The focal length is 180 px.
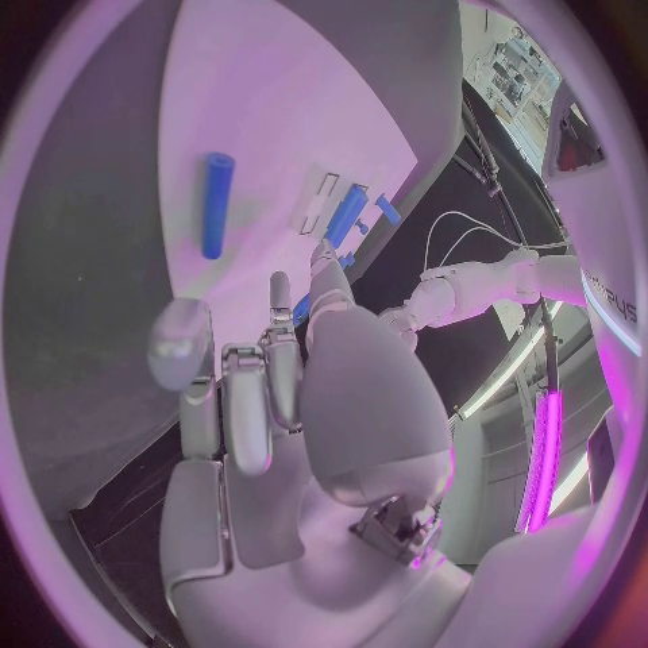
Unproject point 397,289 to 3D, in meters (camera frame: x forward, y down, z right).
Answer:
(0.824, -0.131, 0.386)

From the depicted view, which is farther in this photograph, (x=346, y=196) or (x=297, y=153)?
(x=346, y=196)

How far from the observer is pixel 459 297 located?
32.9 centimetres

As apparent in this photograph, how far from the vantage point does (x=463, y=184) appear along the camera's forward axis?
48.6 centimetres

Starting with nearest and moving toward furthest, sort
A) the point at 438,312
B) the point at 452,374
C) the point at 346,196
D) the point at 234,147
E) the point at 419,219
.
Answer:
1. the point at 234,147
2. the point at 346,196
3. the point at 438,312
4. the point at 419,219
5. the point at 452,374

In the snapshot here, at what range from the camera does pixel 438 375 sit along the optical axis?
990mm

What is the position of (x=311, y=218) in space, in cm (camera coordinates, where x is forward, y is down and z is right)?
(15.3, -7.6, -0.6)

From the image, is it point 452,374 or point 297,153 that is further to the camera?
point 452,374

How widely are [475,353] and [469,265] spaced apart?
0.85m

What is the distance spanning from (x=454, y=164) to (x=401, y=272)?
0.45 metres

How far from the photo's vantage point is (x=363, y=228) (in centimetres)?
25.4

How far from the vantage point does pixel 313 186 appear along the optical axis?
0.13 metres

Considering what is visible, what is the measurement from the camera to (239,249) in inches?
5.13

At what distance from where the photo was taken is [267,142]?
81 mm

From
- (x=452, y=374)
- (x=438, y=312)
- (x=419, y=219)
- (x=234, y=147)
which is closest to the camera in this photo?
(x=234, y=147)

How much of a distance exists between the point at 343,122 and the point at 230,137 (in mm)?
86

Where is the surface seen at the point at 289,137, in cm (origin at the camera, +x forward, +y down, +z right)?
(8.7, -9.1, -1.7)

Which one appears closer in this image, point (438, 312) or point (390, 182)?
point (390, 182)

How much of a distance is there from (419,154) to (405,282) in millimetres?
599

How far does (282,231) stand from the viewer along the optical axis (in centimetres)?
15.6

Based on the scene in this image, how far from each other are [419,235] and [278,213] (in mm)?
747

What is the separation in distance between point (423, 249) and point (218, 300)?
0.80m

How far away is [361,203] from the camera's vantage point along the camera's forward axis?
15.8cm
